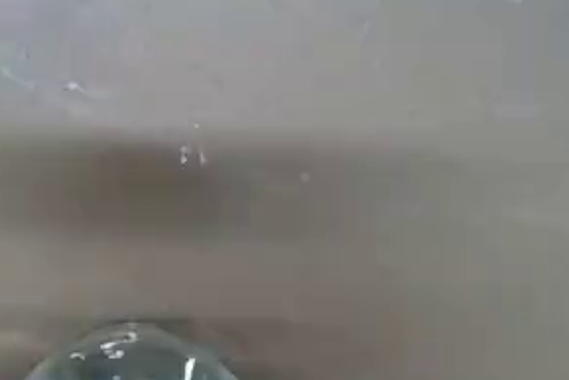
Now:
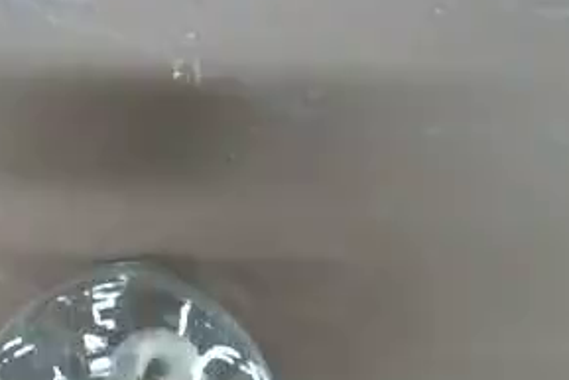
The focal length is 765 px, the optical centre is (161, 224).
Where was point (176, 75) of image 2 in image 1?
[182, 160]
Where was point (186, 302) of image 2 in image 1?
[189, 359]
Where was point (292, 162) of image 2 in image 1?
[283, 237]
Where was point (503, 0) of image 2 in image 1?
[469, 99]
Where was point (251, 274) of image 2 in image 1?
[246, 337]
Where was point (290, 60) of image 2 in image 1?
[282, 147]
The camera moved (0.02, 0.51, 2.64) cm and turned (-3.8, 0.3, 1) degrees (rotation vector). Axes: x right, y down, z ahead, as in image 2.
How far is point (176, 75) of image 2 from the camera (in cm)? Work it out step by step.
Same point in image 1: (182, 160)
Lens distortion: small
Corrected for the turn = (182, 160) rotated by (3.8, -0.3, -1) degrees = (177, 108)
Disparity in y = 108 - 75 = 33 px
Pixels from centre = 108 - 224 = -116 px
Depth = (focal length * move down - pixels from centre * move ahead) / disparity = (765 * 0.51 - (-116) * 2.64) / 33 = (390.15 - (-306.24)) / 33 = 696.39 / 33 = 21.1 cm
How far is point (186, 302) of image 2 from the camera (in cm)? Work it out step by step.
Same point in image 1: (189, 359)
Lens distortion: small
Corrected for the turn = (189, 359) rotated by (3.8, -0.3, -1) degrees = (187, 307)
Disparity in y = 307 - 302 = 5 px, too small to triangulate
Estimated depth ≈ 21.5 cm
